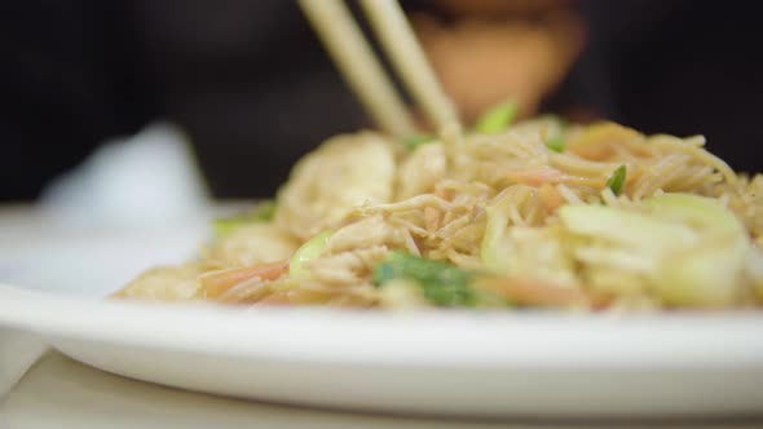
Operator: need width of the shredded carrot near (532, 291)
Robot: about 0.6 cm
Operator: Sanity check: how long is the chopped vegetable near (669, 246) really?
Robot: about 4.9 cm
Operator: The chopped vegetable near (669, 246): how wide?
Robot: about 2.7 cm
Operator: the sliced green onion near (429, 278) how wide
Robot: about 1.0 cm
